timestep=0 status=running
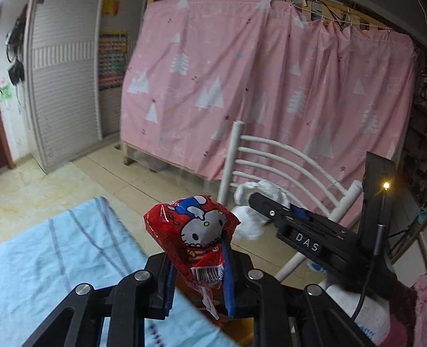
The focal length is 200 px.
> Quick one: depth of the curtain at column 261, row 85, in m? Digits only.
1.087
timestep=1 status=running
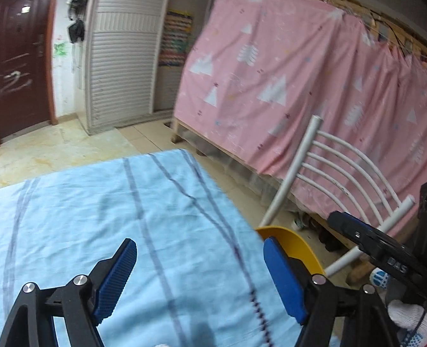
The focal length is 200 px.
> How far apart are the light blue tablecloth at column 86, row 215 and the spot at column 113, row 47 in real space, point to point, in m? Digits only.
1.819
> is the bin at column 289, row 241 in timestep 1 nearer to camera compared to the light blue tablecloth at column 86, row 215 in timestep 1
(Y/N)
N
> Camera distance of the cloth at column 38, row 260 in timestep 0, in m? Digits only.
0.175
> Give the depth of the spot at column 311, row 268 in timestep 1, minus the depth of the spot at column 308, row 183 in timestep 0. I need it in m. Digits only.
-0.680
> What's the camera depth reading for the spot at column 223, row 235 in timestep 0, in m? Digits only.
0.107
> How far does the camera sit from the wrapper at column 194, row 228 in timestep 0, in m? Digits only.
0.101
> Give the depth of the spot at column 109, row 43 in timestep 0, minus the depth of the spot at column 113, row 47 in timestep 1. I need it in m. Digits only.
0.200
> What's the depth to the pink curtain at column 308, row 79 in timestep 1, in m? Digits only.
0.983
